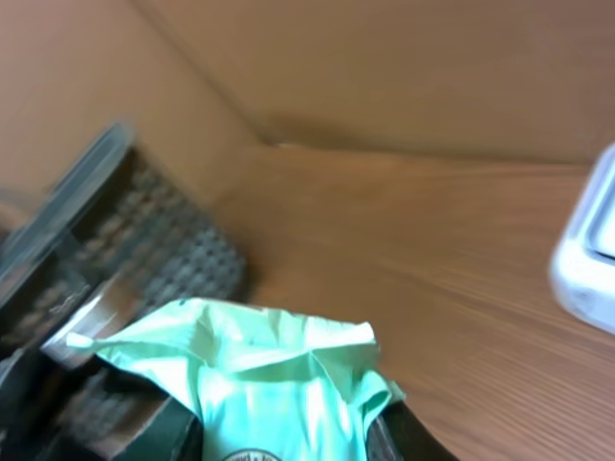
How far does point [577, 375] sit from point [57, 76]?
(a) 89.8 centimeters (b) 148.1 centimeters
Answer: a
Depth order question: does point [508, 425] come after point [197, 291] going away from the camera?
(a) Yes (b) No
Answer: b
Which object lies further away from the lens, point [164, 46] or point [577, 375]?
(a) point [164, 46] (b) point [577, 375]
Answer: a
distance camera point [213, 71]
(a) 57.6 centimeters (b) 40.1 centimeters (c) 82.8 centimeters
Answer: c
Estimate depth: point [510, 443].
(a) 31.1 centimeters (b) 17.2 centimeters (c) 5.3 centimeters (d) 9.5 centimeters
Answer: a
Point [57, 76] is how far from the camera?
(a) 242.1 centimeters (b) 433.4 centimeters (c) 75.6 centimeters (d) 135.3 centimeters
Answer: c
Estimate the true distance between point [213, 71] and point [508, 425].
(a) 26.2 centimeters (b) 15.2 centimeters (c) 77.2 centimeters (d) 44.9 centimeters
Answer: c
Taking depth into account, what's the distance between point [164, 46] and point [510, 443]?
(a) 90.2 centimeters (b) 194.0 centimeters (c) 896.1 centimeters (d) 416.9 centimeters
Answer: a
